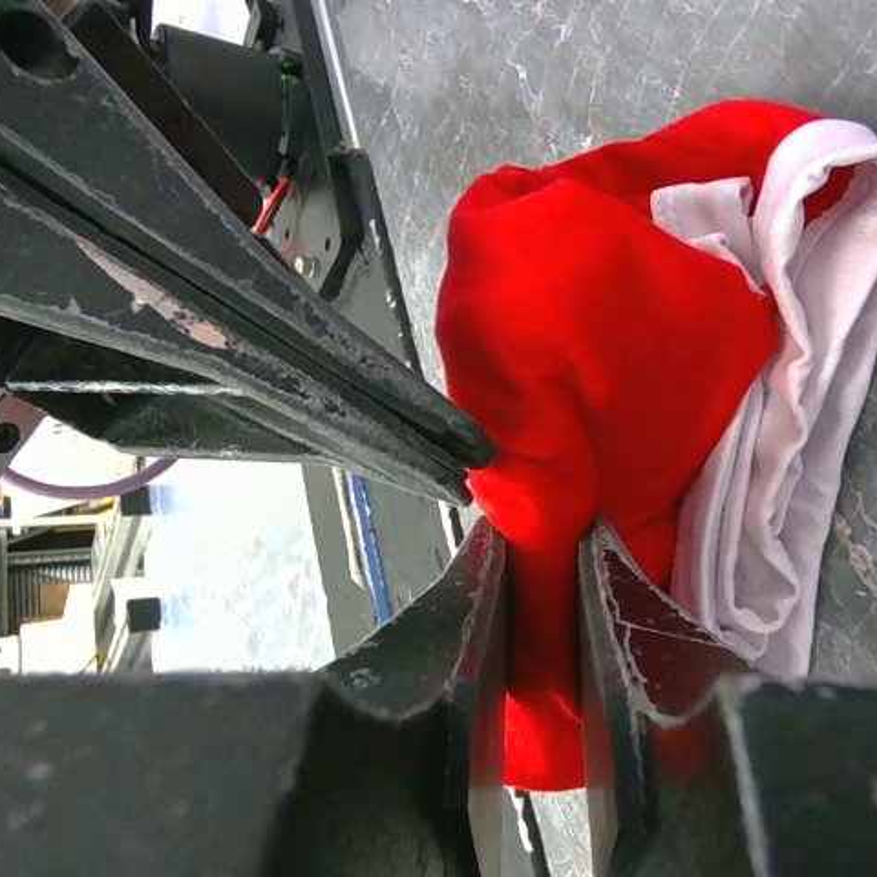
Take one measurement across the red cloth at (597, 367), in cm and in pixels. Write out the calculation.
Actual size ≈ 12.2 cm
Edge pixels: (523, 787), (638, 141)
Size in pixels = √((638 - 523)² + (787 - 141)²) = 656 px
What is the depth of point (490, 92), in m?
0.247
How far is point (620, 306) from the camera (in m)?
0.125
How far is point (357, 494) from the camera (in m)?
0.324
